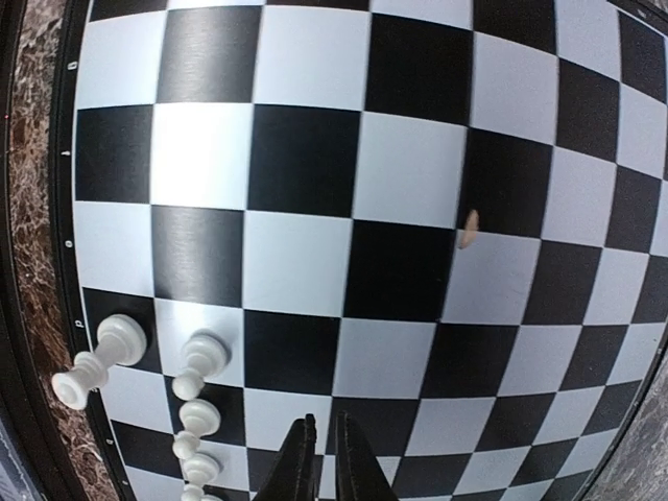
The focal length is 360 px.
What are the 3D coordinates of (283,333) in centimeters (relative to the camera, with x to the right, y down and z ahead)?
(-1.3, 2.7, 11.3)

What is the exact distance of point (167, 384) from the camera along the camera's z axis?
12.0 centimetres

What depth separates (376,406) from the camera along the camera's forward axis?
121 millimetres

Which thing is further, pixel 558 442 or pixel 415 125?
pixel 558 442

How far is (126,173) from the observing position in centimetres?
10.0

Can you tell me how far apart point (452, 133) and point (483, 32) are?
1.40 inches

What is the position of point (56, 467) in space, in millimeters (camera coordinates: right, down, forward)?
(-178, 144, 161)

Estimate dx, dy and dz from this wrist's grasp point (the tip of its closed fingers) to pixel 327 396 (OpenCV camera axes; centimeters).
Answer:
(0.1, -0.1, 2.6)

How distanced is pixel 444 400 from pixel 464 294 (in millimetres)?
43

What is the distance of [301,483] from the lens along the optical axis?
0.204ft

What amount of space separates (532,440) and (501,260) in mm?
94

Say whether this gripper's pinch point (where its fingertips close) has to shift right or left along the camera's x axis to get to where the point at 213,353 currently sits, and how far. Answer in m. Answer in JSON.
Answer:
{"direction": "left", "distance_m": 0.037}

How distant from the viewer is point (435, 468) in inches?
5.15

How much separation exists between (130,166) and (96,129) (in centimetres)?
1.9

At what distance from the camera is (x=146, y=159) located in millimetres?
99

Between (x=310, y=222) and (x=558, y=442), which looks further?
(x=558, y=442)

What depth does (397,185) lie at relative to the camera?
10.1 cm

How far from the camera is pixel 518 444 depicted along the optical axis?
128mm

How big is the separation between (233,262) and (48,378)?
0.451ft

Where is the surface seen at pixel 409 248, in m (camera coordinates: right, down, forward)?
(0.026, -0.001, 0.106)

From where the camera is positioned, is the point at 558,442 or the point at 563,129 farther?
the point at 558,442

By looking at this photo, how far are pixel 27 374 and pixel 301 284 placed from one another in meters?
0.170

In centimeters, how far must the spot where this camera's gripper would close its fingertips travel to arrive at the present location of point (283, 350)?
3.2

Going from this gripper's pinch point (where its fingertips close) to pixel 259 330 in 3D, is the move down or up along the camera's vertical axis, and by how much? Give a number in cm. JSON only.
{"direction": "up", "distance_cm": 2.6}

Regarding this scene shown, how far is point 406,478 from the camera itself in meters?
0.132
